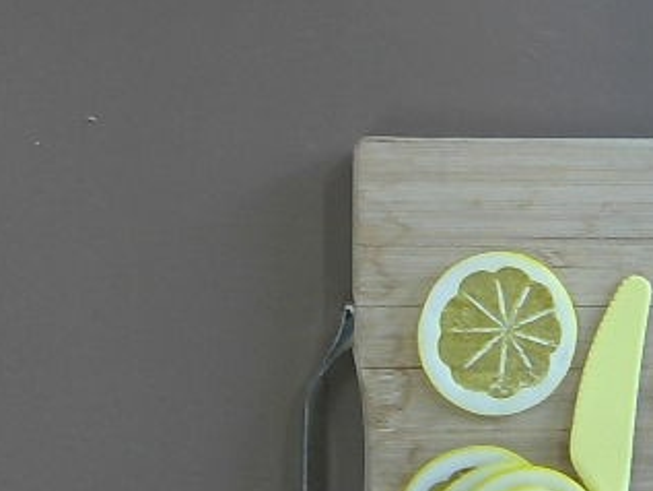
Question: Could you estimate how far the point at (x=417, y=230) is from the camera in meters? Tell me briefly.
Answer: The point at (x=417, y=230) sits 0.352 m from the camera.

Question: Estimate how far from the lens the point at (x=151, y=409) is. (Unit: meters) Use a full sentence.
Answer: The camera's distance to the point at (x=151, y=409) comes out to 0.364 m.

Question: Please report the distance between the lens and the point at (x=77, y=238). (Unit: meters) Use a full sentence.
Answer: From the lens, the point at (x=77, y=238) is about 0.364 m away.

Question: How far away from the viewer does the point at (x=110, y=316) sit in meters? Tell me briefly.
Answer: The depth of the point at (x=110, y=316) is 0.364 m.

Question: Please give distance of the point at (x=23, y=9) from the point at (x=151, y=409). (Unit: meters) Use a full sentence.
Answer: Measured point to point, the point at (x=23, y=9) and the point at (x=151, y=409) are 0.160 m apart.

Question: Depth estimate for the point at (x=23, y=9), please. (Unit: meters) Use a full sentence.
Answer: Relative to the camera, the point at (x=23, y=9) sits at a depth of 0.365 m.

